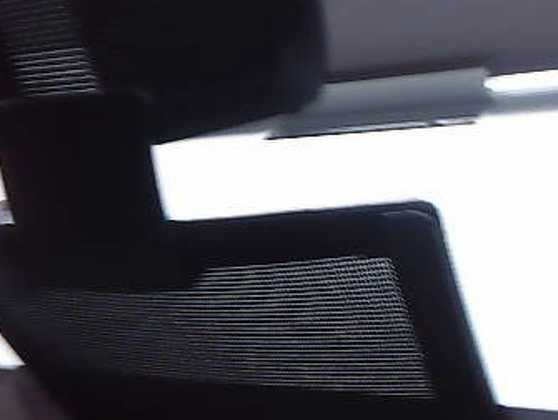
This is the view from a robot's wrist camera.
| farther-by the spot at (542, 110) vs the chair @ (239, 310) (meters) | 0.523 |
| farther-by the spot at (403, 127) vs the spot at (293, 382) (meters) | 0.569 |
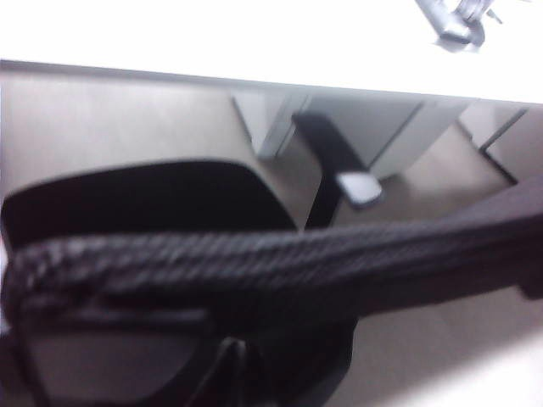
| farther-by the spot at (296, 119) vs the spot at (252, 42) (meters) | 0.160 |
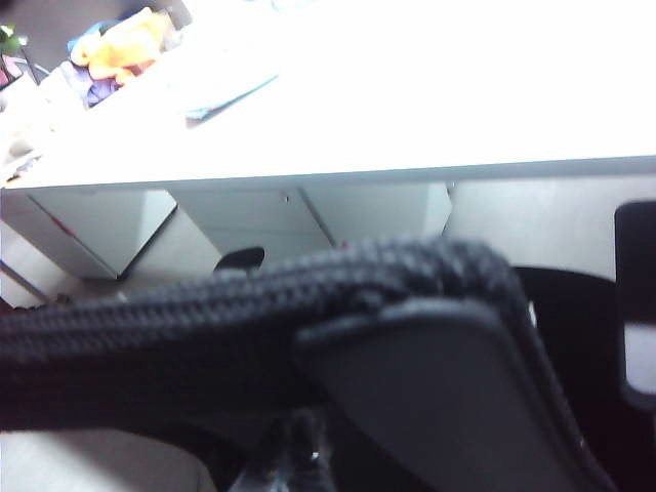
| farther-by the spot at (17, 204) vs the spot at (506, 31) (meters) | 1.547 |
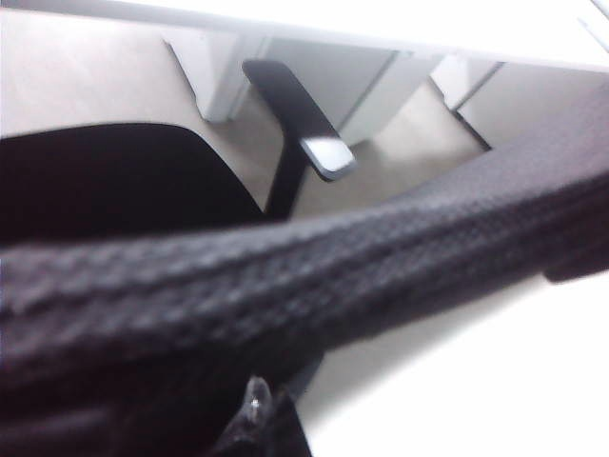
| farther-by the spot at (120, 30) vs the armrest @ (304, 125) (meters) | 0.734 |
